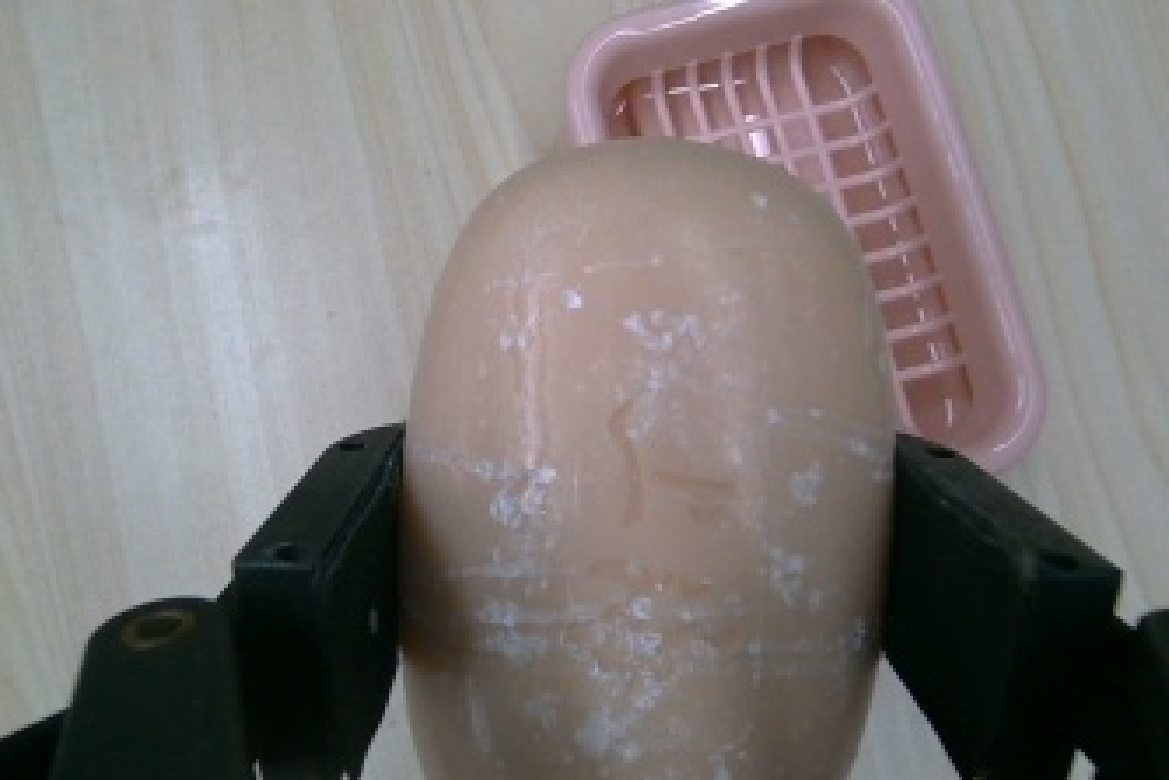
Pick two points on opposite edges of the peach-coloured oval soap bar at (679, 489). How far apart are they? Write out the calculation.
Real span ≈ 5.2 cm
Edge pixels: (404, 489), (887, 489)
Apparent span = 887 - 404 = 483 px
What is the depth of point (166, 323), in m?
0.199
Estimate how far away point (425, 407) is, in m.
0.082
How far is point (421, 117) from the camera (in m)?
0.204
